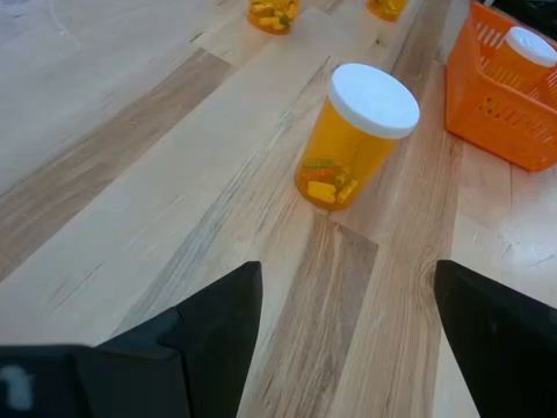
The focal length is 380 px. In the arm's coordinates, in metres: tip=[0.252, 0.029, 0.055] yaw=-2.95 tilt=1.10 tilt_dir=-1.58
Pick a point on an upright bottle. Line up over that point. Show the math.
Upright bottle: pixel (353, 139)
Where the gripper would land: (286, 356)
Error right in the picture ≈ 0.011 m
Error up in the picture ≈ 0.080 m
Picture right, in the arm's axes = (cos(yaw), sin(yaw)) = (cos(-2.95), sin(-2.95)) = (-0.982, -0.190)
Picture up, in the arm's axes = (-sin(yaw), cos(yaw)) = (0.190, -0.982)
Move = error right · picture right + error up · picture up = 0.011 · (-0.982, -0.190) + 0.080 · (0.190, -0.982) = (0.004, -0.081) m
Goal = tip + move = (0.252, 0.029) + (0.004, -0.081) = (0.256, -0.052) m
Distance to move = √(0.004² + (-0.081)²) = 0.081 m
Lined up already (within 0.02 m)? 0.081 ≥ 0.02, so no
